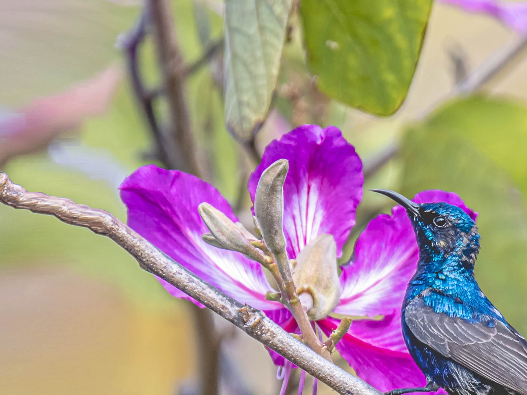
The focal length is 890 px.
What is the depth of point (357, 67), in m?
0.272
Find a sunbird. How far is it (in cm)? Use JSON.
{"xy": [465, 324], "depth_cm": 22.6}
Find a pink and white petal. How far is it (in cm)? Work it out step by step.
Pixel: (186, 229)
Endpoints: (132, 173), (265, 308)
Apparent size = sqrt((265 - 132)**2 + (308 - 173)**2) = 190 px
Physical size ~ 5.0 cm
Distance = focal length * physical size / apparent size = 890 * 5.0 / 190 = 23.4 cm
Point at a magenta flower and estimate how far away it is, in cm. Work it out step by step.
Pixel: (302, 221)
Endpoints: (148, 165), (442, 391)
Apparent size = sqrt((442 - 148)**2 + (391 - 165)**2) = 371 px
Physical size ~ 10.2 cm
Distance = focal length * physical size / apparent size = 890 * 10.2 / 371 = 24.5 cm
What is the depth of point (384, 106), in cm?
26.7
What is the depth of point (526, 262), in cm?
32.6
